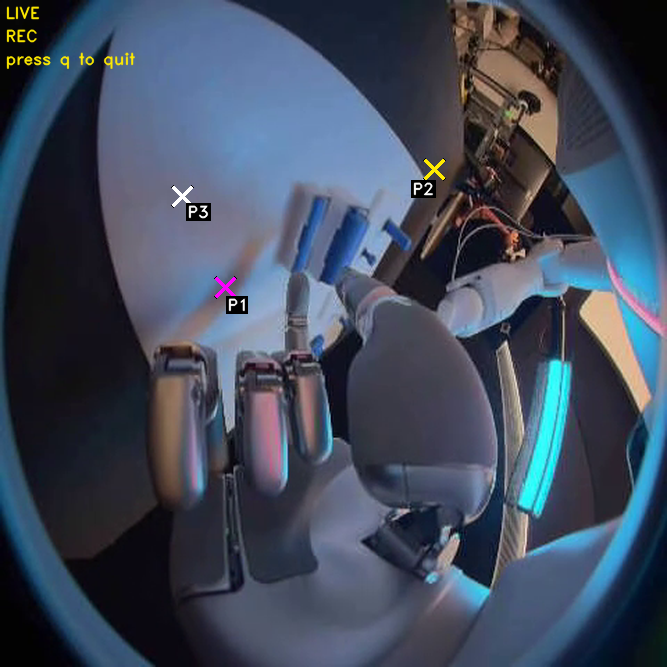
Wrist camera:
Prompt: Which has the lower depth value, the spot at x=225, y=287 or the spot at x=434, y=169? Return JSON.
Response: {"value": "spot at x=225, y=287"}

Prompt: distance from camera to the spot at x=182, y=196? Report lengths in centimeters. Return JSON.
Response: {"value_cm": 6.0}

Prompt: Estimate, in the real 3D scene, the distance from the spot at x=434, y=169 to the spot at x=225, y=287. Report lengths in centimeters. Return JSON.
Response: {"value_cm": 38.3}

